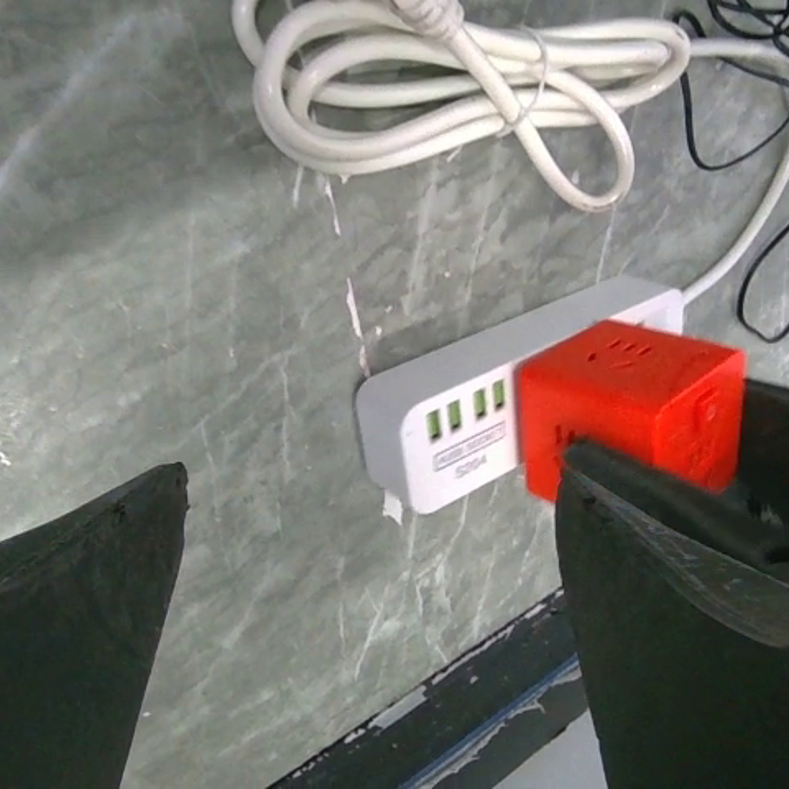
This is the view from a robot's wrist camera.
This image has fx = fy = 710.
**Question:** Which way should I slide the crop box to centre the red cube adapter, left or right?
**Answer:** Right.

**Question:** In the image, which direction should the white power strip be nudged to increase its distance from the red cube adapter, right or left?
**Answer:** Left.

